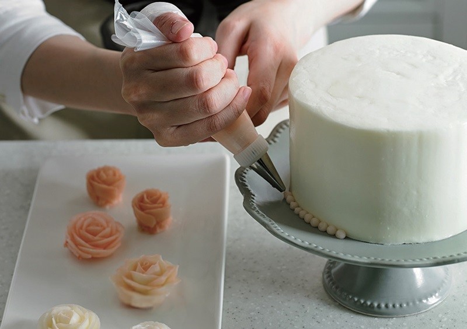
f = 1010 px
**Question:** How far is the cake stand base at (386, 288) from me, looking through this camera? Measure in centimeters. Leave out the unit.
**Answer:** 78.6

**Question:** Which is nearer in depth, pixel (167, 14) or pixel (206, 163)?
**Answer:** pixel (167, 14)

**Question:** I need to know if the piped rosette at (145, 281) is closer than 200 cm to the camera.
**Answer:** Yep.

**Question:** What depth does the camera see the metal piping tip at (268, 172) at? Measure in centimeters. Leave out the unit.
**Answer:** 80.2

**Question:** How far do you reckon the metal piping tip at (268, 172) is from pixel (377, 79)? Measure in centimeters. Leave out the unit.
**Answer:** 11.8

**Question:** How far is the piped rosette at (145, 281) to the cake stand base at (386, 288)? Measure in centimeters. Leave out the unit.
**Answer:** 18.7

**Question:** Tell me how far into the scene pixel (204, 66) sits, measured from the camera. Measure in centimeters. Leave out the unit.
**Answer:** 73.1

